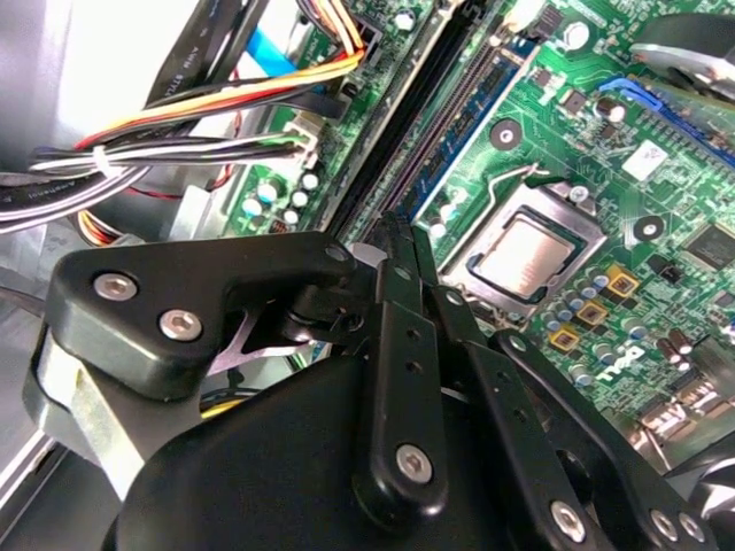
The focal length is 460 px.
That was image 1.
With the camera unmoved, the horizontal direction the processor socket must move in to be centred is left.
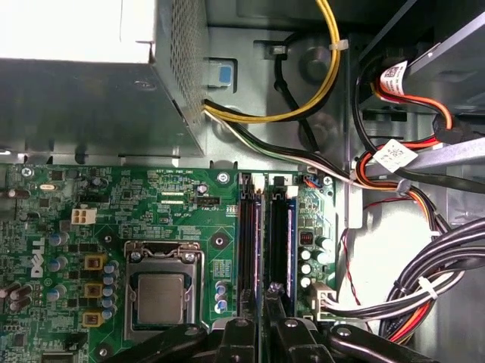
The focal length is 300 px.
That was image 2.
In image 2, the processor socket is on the left.
